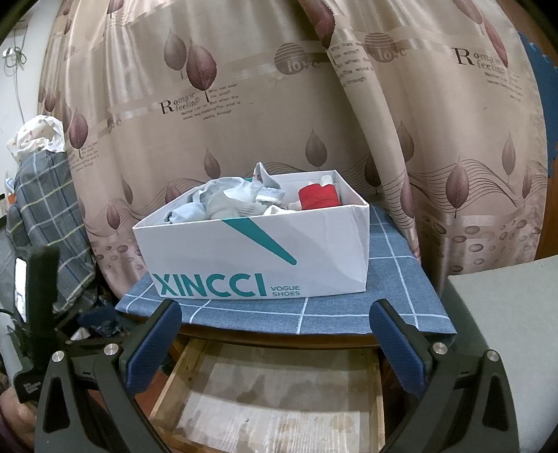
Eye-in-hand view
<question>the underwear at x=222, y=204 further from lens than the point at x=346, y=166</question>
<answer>No.</answer>
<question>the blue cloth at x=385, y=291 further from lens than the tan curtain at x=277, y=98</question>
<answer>No.</answer>
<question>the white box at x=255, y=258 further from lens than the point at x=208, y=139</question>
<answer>No.</answer>
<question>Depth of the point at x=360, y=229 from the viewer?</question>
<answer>22.6 centimeters.</answer>
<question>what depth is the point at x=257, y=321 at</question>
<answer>22.8 centimeters.</answer>
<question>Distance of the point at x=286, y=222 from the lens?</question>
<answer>22.2 centimeters.</answer>
